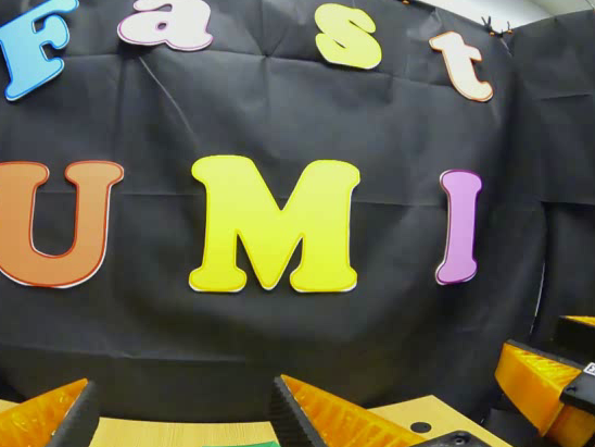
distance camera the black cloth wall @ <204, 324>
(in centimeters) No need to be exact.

63

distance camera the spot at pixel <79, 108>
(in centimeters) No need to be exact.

57

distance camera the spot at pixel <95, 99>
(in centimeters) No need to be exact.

58

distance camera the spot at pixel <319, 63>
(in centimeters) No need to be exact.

73

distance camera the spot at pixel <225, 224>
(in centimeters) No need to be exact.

64

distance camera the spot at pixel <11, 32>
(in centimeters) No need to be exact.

49

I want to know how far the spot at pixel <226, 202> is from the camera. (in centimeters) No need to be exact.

64

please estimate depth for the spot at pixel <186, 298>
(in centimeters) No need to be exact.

62

